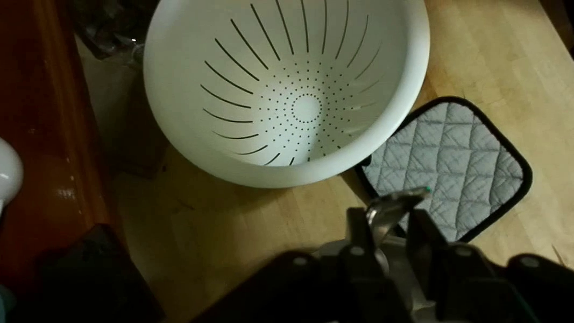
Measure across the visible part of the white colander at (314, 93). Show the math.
Real size ≈ 24.4 cm
Opposite edges: (147, 93), (417, 93)
Size in the image = 417 − 147 = 270 px
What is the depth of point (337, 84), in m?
0.497
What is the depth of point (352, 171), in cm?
48.8
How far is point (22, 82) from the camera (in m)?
0.395
